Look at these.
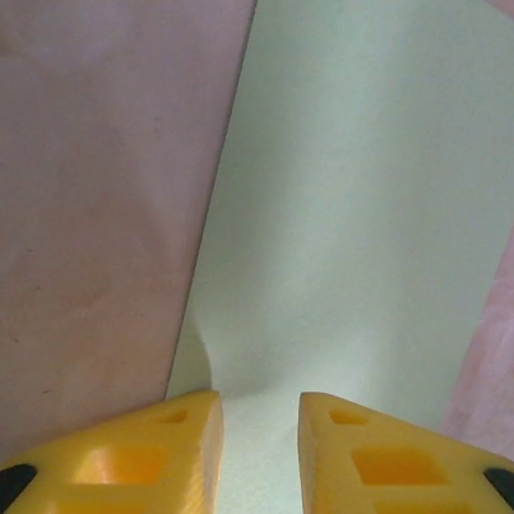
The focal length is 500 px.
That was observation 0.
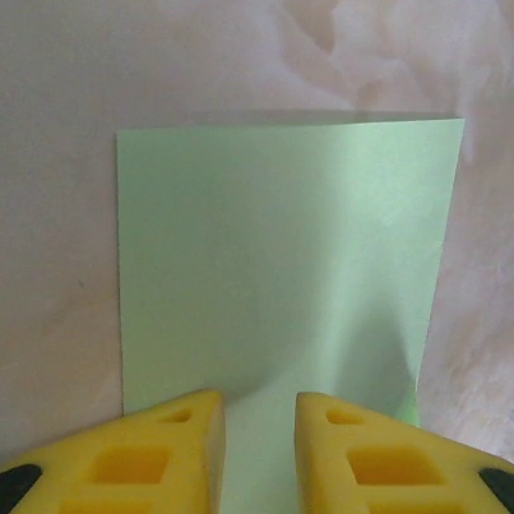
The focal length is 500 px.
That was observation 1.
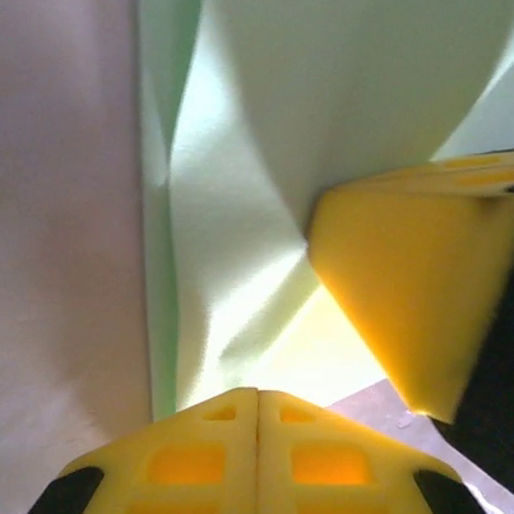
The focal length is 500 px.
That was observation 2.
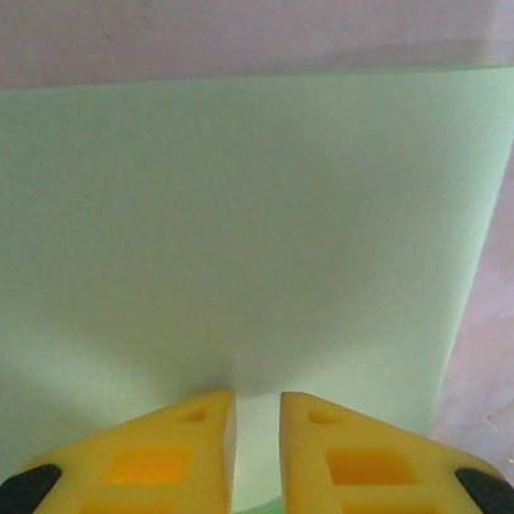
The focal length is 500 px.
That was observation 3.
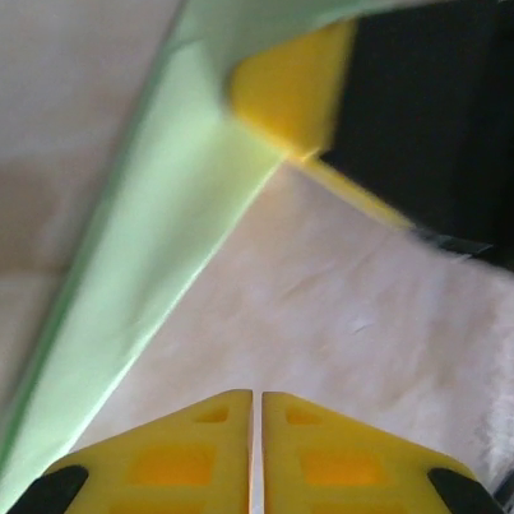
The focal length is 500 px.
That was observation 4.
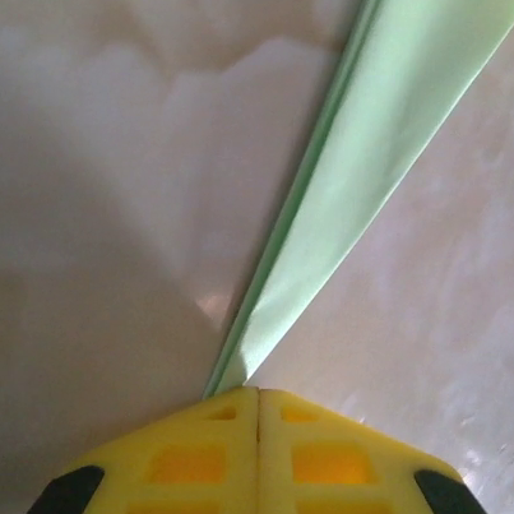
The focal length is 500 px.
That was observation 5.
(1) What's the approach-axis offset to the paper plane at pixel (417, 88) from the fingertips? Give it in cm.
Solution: 3.3
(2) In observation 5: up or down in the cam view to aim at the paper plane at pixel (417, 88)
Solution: up
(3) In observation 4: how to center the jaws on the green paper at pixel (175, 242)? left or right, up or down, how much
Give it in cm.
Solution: left 2.3, up 0.8
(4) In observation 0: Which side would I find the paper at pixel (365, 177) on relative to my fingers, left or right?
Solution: right
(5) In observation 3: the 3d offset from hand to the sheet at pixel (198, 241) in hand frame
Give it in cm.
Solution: left 0.9, up 3.7, back 0.1
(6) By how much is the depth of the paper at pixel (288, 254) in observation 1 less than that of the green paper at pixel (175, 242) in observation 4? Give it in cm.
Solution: 4.4
